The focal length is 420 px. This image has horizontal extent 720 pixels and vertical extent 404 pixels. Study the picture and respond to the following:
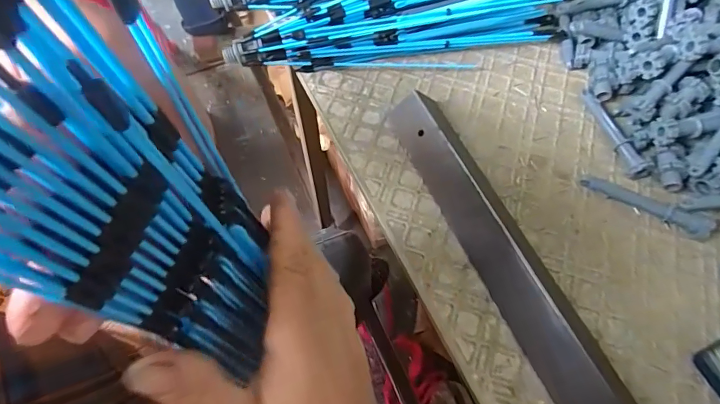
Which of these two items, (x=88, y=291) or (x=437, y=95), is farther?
(x=437, y=95)

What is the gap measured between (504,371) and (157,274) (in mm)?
232

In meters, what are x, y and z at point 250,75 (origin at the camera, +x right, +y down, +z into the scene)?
(-0.370, -0.427, 1.426)

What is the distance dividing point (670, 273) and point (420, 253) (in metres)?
0.19

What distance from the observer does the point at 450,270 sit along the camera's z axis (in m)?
0.31

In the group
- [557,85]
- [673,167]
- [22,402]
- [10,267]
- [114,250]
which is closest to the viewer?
[10,267]

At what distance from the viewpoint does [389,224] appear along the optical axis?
330 mm

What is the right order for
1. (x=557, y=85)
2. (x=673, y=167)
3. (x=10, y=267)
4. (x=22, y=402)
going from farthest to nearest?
1. (x=557, y=85)
2. (x=673, y=167)
3. (x=22, y=402)
4. (x=10, y=267)

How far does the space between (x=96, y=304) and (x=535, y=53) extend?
427 millimetres

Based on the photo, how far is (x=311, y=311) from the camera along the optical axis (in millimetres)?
187

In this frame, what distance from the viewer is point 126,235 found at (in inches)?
5.08

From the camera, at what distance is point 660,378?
27.7cm

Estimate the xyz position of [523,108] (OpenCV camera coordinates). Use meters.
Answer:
(0.151, -0.086, 0.382)

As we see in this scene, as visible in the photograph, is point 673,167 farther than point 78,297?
Yes

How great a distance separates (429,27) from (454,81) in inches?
2.19

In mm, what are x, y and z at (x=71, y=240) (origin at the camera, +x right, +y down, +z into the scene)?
(-79, 11, 115)

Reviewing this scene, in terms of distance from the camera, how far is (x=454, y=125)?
37.4cm

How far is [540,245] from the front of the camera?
1.055 ft

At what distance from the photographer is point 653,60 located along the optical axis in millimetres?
339

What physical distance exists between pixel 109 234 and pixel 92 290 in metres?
0.02

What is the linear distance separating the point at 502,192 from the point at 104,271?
0.29 meters

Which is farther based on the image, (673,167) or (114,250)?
(673,167)

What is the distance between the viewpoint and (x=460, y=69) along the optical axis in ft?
1.33
